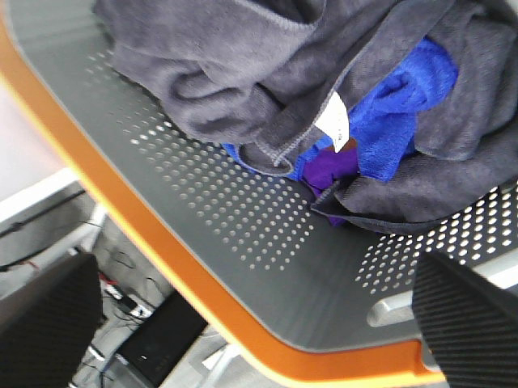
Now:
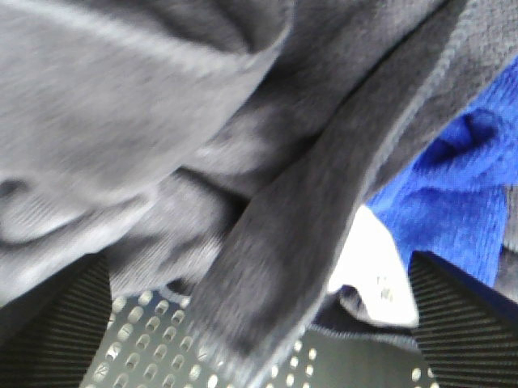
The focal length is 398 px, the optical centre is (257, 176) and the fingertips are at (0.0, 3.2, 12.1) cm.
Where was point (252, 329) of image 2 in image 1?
[281, 141]
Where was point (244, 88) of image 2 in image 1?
[300, 38]
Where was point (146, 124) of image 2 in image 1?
[259, 46]
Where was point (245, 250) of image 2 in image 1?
[286, 115]
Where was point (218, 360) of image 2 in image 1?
[264, 151]
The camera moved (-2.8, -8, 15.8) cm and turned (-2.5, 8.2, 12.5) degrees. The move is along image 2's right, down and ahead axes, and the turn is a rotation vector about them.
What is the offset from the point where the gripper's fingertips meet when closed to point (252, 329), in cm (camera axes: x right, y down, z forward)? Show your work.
Match in image 1: (281, 141)
Lens distortion: small
Corrected for the turn = (281, 141) rotated by (2.5, -8.2, -12.5) degrees = (214, 125)
Parallax in y = 125 - 329 = -204 px
Pixels from centre = 125 - 176 = -51 px
Depth = (focal length · move down - pixels from centre · move ahead) / parallax = (398 · (-8) - (-51) · 15.8) / (-204) = (-3184 - (-805.8)) / (-204) = -2378.2 / (-204) = 11.7 cm
Right of the camera = (x - centre x) · depth / focal length = (252 - 257) · 11.7 / 398 = -0.1 cm
Down from the camera = (y - centre y) · depth / focal length = (329 - 176) · 11.7 / 398 = 4.5 cm
Offset = (right, down, depth) - fingertips = (-0.1, 4.5, 11.7) - (0.0, 3.2, 12.1) = (-0.1, 1.3, -0.4) cm
Is that point where the fingertips would close? maybe
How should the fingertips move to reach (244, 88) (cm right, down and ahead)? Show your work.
Match in image 1: (300, 38)
Lens distortion: small
Corrected for the turn = (300, 38) rotated by (2.5, -8.2, -12.5) degrees = (210, 18)
Parallax in y = 18 - 88 = -70 px
Pixels from centre = 18 - 176 = -158 px
Depth = (focal length · move down - pixels from centre · move ahead) / parallax = (398 · (-8) - (-158) · 15.8) / (-70) = (-3184 - (-2496.4)) / (-70) = -687.6 / (-70) = 9.8 cm
Right of the camera = (x - centre x) · depth / focal length = (244 - 257) · 9.8 / 398 = -0.3 cm
Down from the camera = (y - centre y) · depth / focal length = (88 - 176) · 9.8 / 398 = -2.2 cm
Offset = (right, down, depth) - fingertips = (-0.3, -2.2, 9.8) - (0.0, 3.2, 12.1) = (-0.3, -5.4, -2.3) cm
Is that point where the fingertips would close? no
